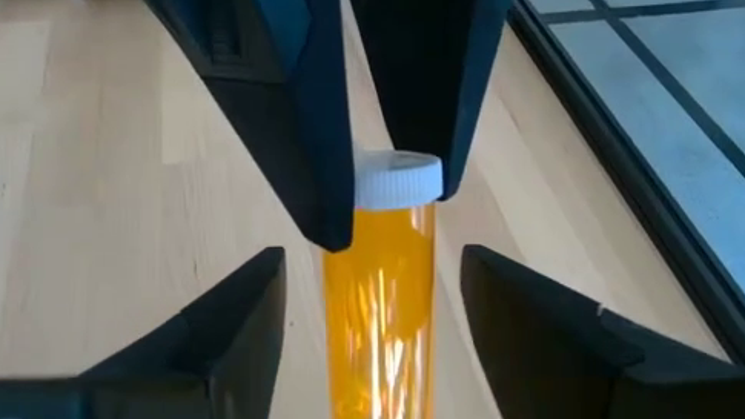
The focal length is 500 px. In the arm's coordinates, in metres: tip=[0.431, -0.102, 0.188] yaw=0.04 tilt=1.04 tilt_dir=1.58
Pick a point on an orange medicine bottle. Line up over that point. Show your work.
Orange medicine bottle: pixel (380, 313)
Where the gripper would land: (384, 265)
Error right in the image ≈ -0.003 m
Error up in the image ≈ -0.013 m
Image right, in the arm's axes = (cos(yaw), sin(yaw)) = (cos(0.04), sin(0.04)) = (0.999, 0.040)
Image up, in the arm's axes = (-sin(yaw), cos(yaw)) = (-0.040, 0.999)
Move = error right × image right + error up × image up = -0.003 × (0.999, 0.040) + (-0.013) × (-0.040, 0.999) = (-0.002, -0.013) m
Goal = tip + move = (0.431, -0.102) + (-0.002, -0.013) = (0.429, -0.115) m
Distance to move = √((-0.002)² + (-0.013)²) = 0.013 m
Lined up to begin with (within 0.02 m)? 0.013 < 0.02, so yes
